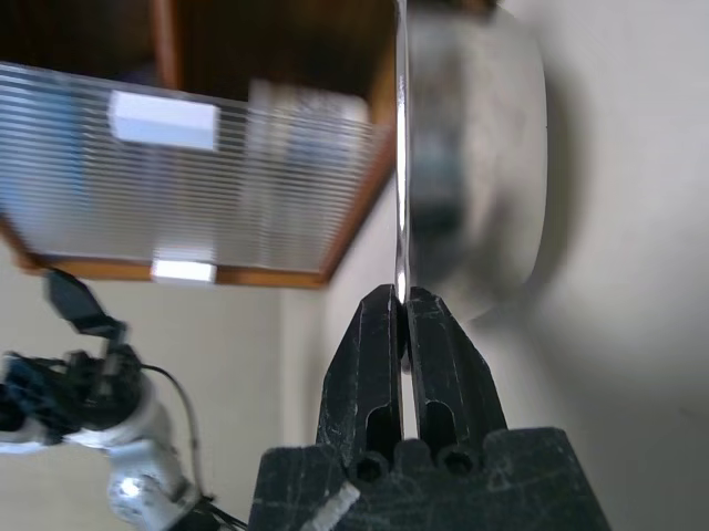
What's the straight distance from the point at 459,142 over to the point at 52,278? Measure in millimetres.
275 mm

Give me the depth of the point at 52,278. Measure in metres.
0.278 m

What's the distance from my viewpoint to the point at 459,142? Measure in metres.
0.128 m

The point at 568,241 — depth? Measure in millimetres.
151 mm

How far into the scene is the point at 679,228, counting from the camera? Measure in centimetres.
11.3 cm

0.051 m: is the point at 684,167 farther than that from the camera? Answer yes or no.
yes

